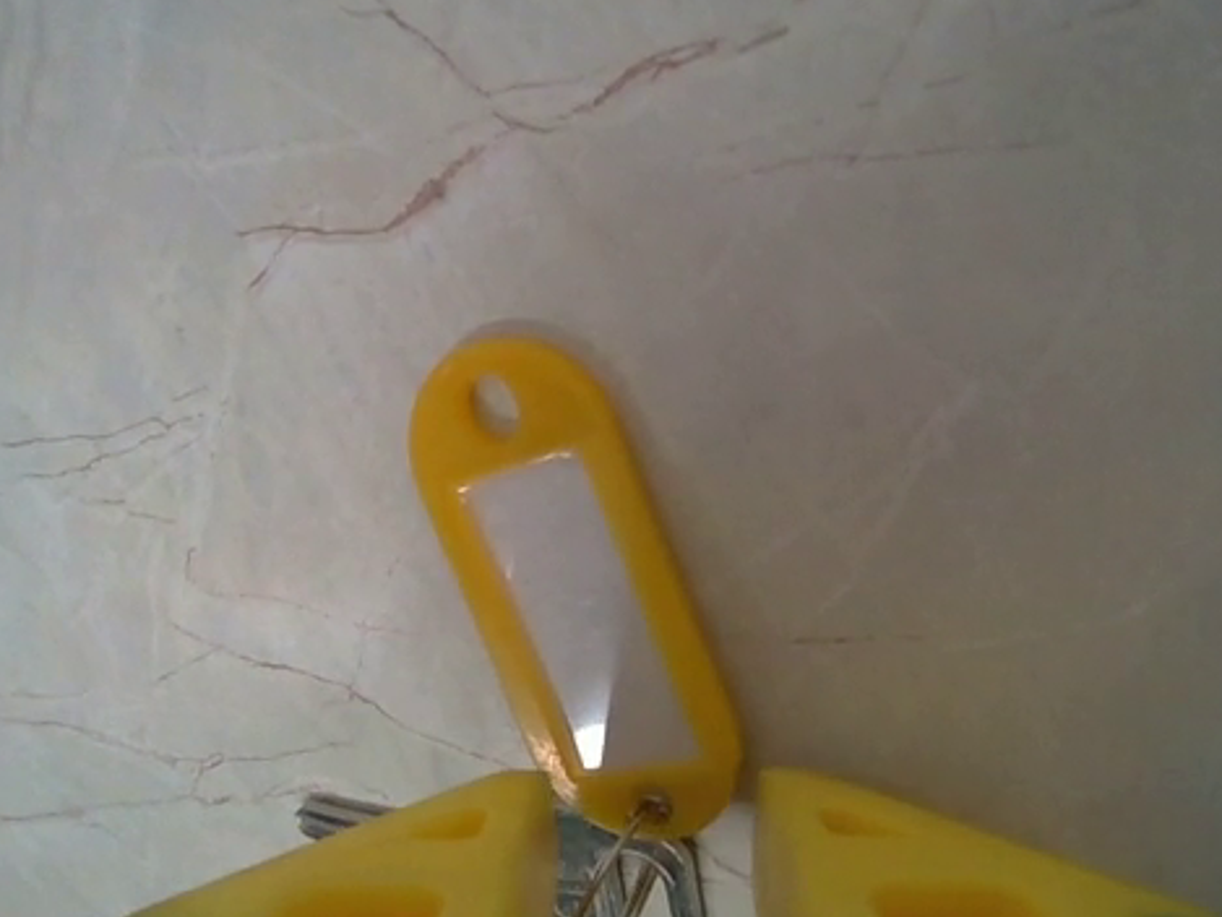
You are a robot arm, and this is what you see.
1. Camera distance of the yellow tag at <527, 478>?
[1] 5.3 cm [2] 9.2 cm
2
